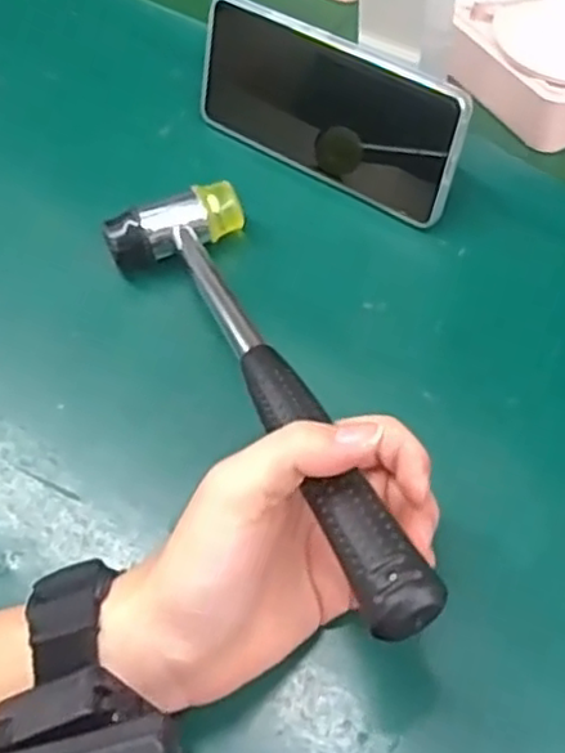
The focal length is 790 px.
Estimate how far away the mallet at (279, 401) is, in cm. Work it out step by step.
Edge pixels: (161, 200), (396, 642)
Actual size ≈ 20.3 cm
Size in pixels = √((396 − 161)² + (642 − 200)²) = 501 px
Depth = focal length × actual size / size in pixels = 790 × 20.3 / 501 = 32.0 cm
